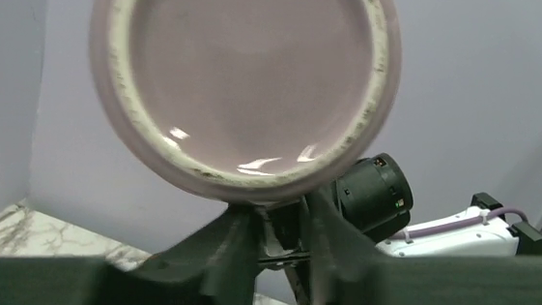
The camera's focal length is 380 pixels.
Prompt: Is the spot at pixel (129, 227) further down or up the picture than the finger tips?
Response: down

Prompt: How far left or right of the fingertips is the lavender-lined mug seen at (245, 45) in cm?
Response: left 0.9 cm

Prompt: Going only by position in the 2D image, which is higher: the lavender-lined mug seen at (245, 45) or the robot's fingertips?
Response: the lavender-lined mug seen at (245, 45)

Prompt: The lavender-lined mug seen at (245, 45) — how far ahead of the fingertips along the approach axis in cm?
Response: roughly 1.1 cm

